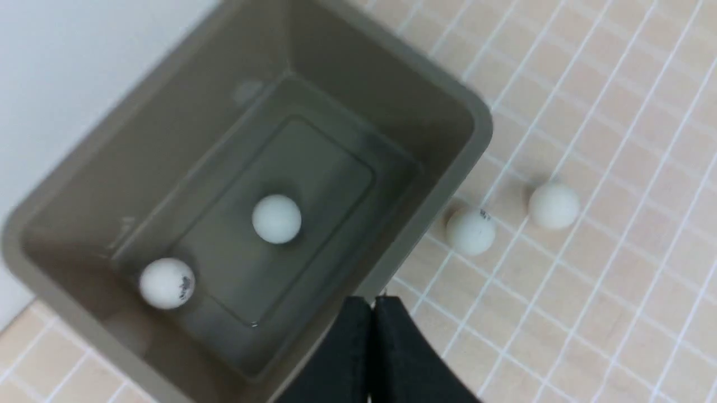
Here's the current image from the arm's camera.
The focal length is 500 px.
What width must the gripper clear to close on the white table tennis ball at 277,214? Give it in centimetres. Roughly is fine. approximately 4 centimetres
